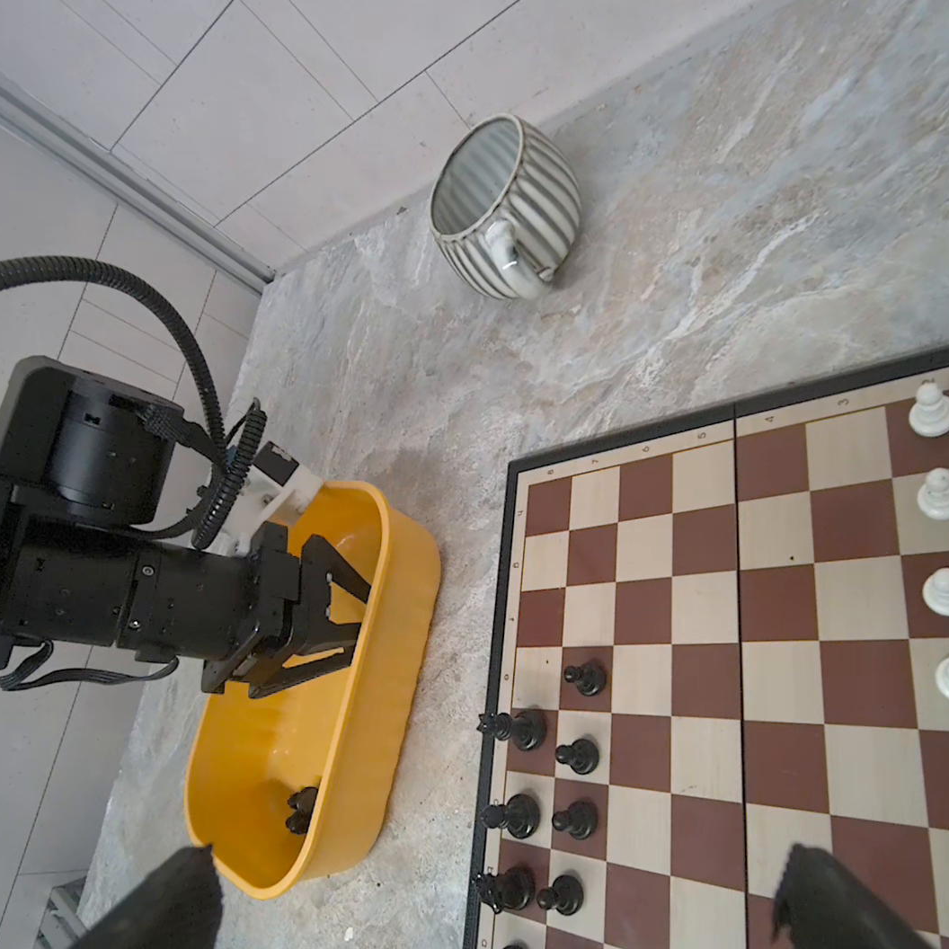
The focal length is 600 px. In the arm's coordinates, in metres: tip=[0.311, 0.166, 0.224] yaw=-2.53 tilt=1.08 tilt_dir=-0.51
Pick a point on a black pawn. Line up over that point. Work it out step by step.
Black pawn: pixel (577, 756)
Where the gripper would land: (811, 864)
Error right in the picture ≈ -0.091 m
Error up in the picture ≈ 0.043 m
Picture right, in the arm's axes = (cos(yaw), sin(yaw)) = (cos(-2.53), sin(-2.53)) = (-0.819, -0.574)
Picture up, in the arm's axes = (-sin(yaw), cos(yaw)) = (0.574, -0.819)
Move = error right × picture right + error up × picture up = -0.091 × (-0.819, -0.574) + 0.043 × (0.574, -0.819) = (0.099, 0.017) m
Target = tip + move = (0.311, 0.166) + (0.099, 0.017) = (0.410, 0.183) m
Length of the move = √(0.099² + 0.017²) = 0.100 m
Lined up to begin with (within 0.02 m)? 0.100 ≥ 0.02, so no
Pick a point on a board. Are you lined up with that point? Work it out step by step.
Board: pixel (721, 546)
Where the gripper would land: (811, 864)
Error right in the picture ≈ -0.011 m
Error up in the picture ≈ 0.125 m
Picture right, in the arm's axes = (cos(yaw), sin(yaw)) = (cos(-2.53), sin(-2.53)) = (-0.819, -0.574)
Picture up, in the arm's axes = (-sin(yaw), cos(yaw)) = (0.574, -0.819)
Move = error right × picture right + error up × picture up = -0.011 × (-0.819, -0.574) + 0.125 × (0.574, -0.819) = (0.081, -0.096) m
Target = tip + move = (0.311, 0.166) + (0.081, -0.096) = (0.392, 0.070) m
Length of the move = √(0.081² + (-0.096)²) = 0.126 m
Lined up (within 0.02 m)? 0.126 ≥ 0.02, so no
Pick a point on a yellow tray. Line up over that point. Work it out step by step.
Yellow tray: pixel (332, 756)
Where the gripper would land: (811, 864)
Error right in the picture ≈ -0.229 m
Error up in the picture ≈ 0.052 m
Picture right, in the arm's axes = (cos(yaw), sin(yaw)) = (cos(-2.53), sin(-2.53)) = (-0.819, -0.574)
Picture up, in the arm's axes = (-sin(yaw), cos(yaw)) = (0.574, -0.819)
Move = error right × picture right + error up × picture up = -0.229 × (-0.819, -0.574) + 0.052 × (0.574, -0.819) = (0.217, 0.089) m
Target = tip + move = (0.311, 0.166) + (0.217, 0.089) = (0.528, 0.255) m
Length of the move = √(0.217² + 0.089²) = 0.235 m
Lined up to begin with (within 0.02 m)? 0.235 ≥ 0.02, so no
